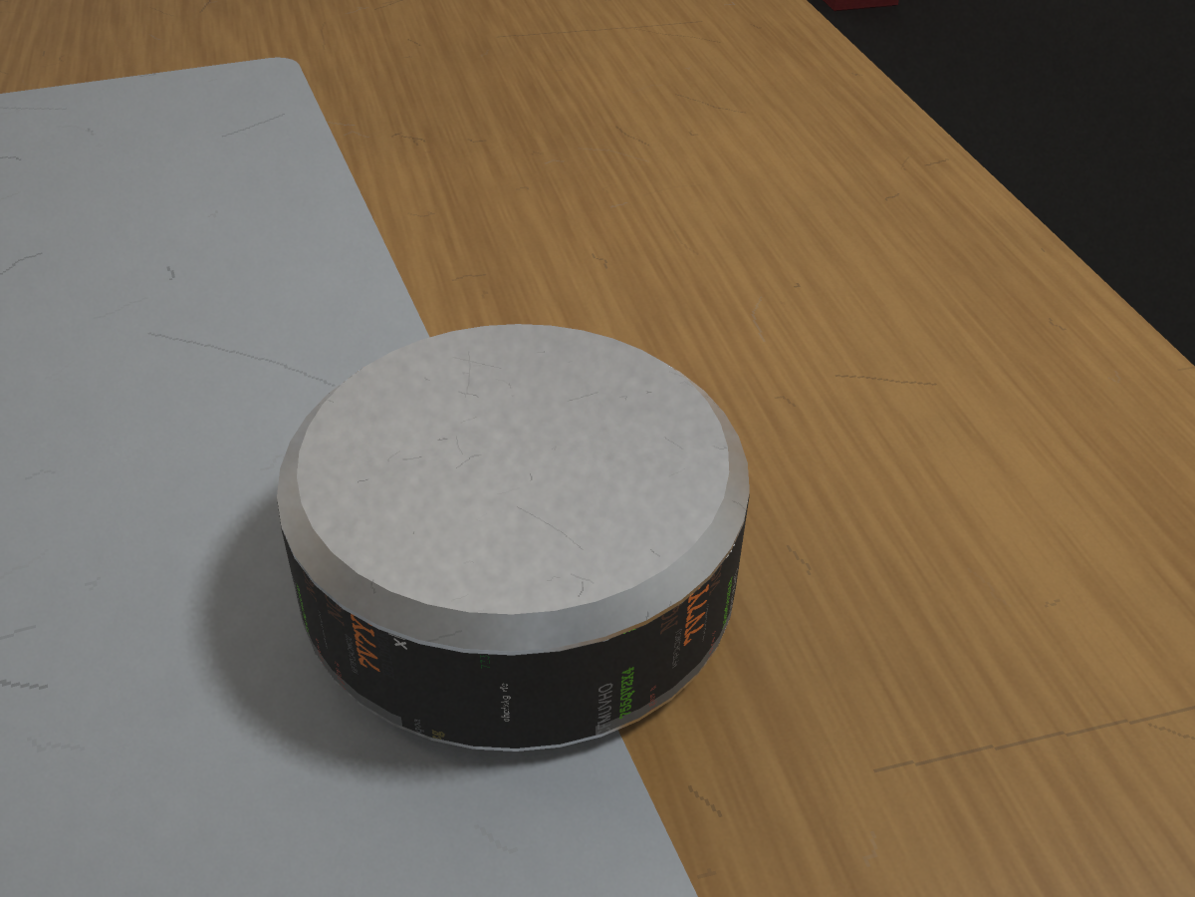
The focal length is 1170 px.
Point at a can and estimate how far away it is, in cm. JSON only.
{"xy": [514, 534], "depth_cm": 19.4}
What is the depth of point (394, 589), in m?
0.185
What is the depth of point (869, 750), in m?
0.206
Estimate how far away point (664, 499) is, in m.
0.201
